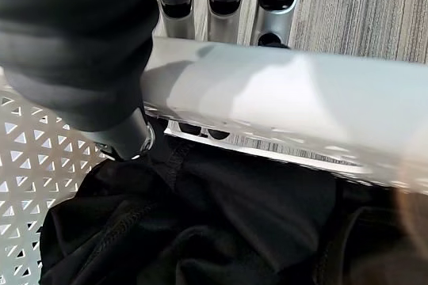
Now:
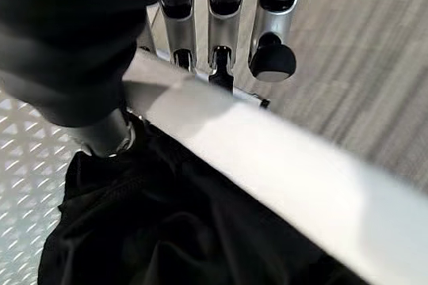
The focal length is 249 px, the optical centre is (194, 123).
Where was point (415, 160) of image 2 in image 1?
hidden
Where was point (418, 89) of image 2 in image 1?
hidden
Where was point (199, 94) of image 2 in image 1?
moved
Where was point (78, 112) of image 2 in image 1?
on the gripper
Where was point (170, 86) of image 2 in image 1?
moved
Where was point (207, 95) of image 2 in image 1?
moved
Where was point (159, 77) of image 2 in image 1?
moved
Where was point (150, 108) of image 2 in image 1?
moved
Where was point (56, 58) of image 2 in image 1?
on the gripper
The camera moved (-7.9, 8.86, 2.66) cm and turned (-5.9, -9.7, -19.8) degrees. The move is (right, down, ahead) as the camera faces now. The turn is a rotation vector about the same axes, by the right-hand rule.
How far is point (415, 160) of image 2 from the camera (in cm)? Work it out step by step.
Match in image 1: hidden, so can't triangulate
Estimated depth ≈ 67.6 cm
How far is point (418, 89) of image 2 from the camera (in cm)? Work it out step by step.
Match in image 1: hidden, so can't triangulate
Estimated depth ≈ 72.4 cm
